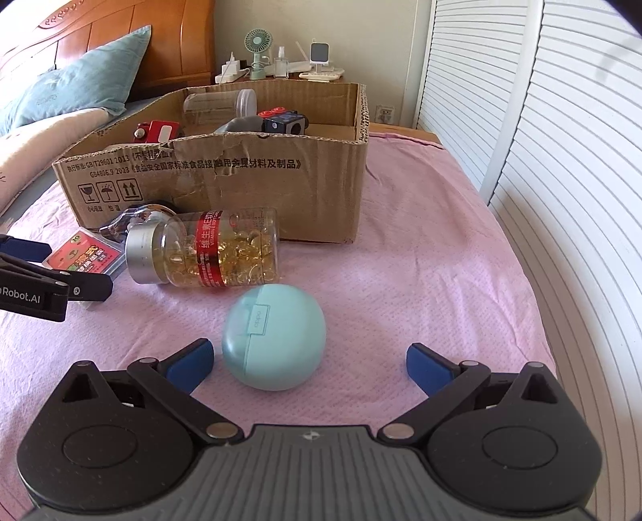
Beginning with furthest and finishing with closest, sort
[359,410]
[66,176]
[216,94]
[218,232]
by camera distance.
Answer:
[216,94] > [66,176] > [218,232] > [359,410]

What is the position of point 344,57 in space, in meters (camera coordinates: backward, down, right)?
(-0.987, -0.898, 0.135)

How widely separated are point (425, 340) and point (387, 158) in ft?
0.761

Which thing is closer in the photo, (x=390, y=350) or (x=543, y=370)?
(x=543, y=370)

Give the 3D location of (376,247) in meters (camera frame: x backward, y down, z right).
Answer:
(-0.209, -0.020, 0.046)

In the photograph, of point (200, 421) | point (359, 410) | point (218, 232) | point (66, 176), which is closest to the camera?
point (200, 421)

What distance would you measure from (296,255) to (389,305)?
0.230ft

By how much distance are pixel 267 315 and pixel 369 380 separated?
0.198ft

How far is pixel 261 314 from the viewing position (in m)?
0.138

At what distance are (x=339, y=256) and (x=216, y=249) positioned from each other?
8.5cm

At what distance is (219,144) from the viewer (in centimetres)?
15.4

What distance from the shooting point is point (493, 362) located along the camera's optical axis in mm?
143

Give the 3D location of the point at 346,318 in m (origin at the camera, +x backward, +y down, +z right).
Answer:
(-0.167, 0.024, 0.019)

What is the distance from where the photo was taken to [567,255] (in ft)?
1.005

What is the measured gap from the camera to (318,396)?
0.136 metres

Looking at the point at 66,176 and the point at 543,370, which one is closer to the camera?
the point at 543,370

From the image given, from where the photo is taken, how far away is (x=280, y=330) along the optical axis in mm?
133

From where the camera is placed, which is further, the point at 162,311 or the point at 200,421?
the point at 162,311

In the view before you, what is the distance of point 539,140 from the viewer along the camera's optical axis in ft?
1.135

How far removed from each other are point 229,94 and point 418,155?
0.246m

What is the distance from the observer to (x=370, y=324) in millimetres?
165

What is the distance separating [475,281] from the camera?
186 mm

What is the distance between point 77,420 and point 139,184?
17.6 centimetres
